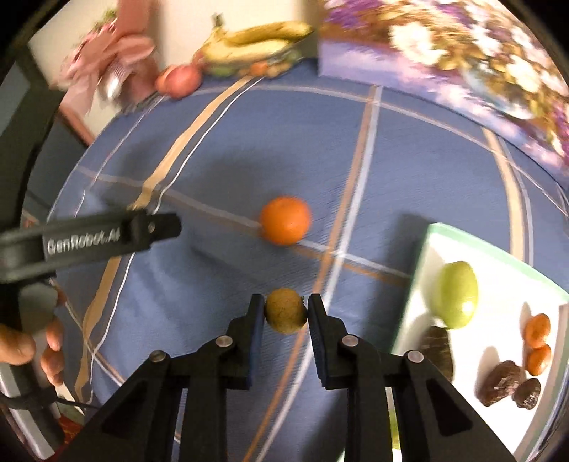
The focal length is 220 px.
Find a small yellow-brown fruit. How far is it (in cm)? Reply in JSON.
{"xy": [286, 310], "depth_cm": 11.8}
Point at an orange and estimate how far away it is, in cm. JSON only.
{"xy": [284, 220], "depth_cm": 15.5}
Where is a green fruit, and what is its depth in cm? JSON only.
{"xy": [456, 299], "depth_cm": 10.8}
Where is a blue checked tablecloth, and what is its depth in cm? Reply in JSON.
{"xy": [355, 149], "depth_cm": 20.2}
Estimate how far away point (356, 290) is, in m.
0.155
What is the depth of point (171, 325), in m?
0.163
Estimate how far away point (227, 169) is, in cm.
21.6
